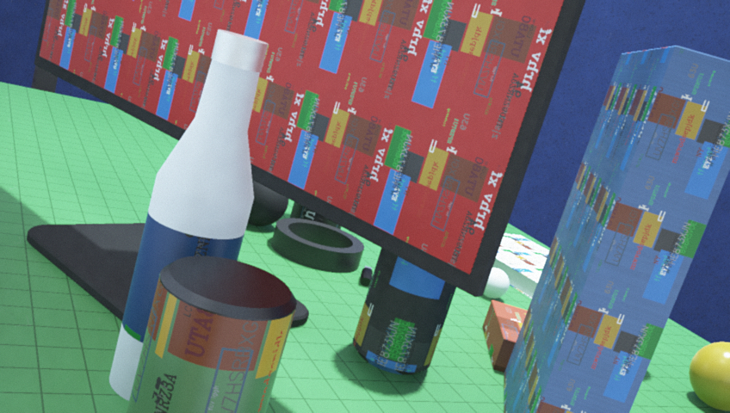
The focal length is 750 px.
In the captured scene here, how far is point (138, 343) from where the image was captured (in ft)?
1.492

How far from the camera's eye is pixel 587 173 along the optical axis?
57.6cm

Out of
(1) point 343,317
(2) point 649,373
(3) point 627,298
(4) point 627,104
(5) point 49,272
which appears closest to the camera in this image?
(3) point 627,298

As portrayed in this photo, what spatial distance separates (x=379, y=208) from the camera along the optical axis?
508 mm

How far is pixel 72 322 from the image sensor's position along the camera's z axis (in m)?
0.538

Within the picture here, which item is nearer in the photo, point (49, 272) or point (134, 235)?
point (49, 272)

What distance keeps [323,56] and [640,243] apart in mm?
253

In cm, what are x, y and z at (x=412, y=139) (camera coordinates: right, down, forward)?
(3.1, -4.4, 49.1)

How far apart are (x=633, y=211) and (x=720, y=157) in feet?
0.180

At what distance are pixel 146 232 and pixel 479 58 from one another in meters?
0.228

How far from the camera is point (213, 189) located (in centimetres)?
43.3

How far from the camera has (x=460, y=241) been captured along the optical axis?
0.468 meters

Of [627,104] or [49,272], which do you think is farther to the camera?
[49,272]

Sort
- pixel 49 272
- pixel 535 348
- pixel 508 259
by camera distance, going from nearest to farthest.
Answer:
pixel 535 348
pixel 49 272
pixel 508 259

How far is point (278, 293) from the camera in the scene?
1.316 ft

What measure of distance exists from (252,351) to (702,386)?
535 mm

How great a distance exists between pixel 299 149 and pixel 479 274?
17.4 cm

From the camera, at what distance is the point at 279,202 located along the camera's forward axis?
0.866 m

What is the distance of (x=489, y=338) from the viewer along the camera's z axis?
0.729 meters

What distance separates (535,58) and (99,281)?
375 millimetres

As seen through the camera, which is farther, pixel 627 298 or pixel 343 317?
pixel 343 317

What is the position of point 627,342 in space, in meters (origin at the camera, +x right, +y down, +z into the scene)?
(0.157, 0.081, 0.447)

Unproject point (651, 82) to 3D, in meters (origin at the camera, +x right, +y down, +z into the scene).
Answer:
(0.171, -0.074, 0.448)
